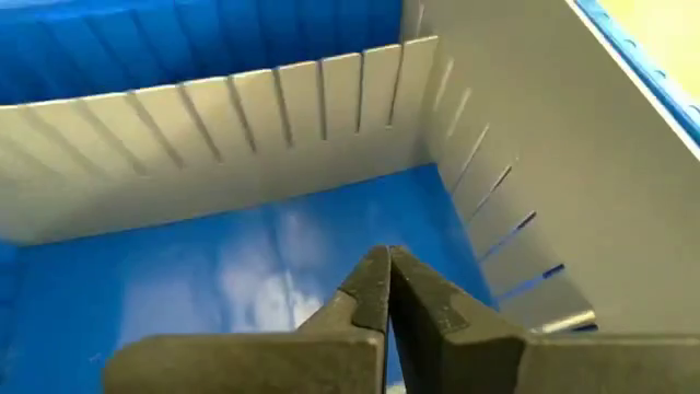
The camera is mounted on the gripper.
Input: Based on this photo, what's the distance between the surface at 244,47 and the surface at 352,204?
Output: Straight line: 173 millimetres.
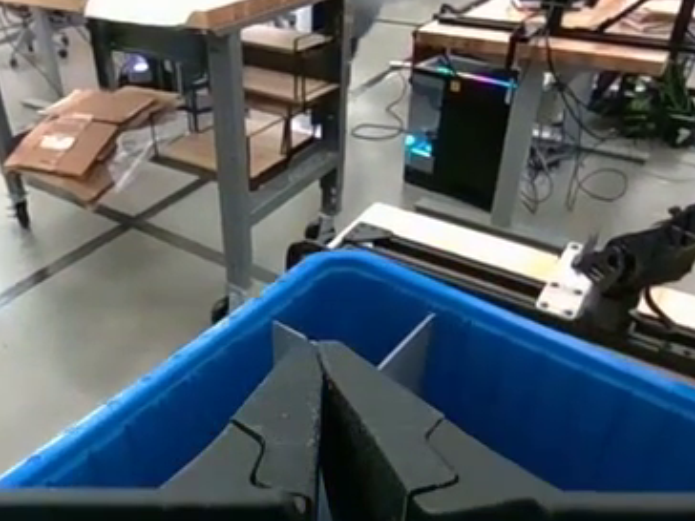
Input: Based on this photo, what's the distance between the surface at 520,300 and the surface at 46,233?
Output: Straight line: 2160 millimetres.
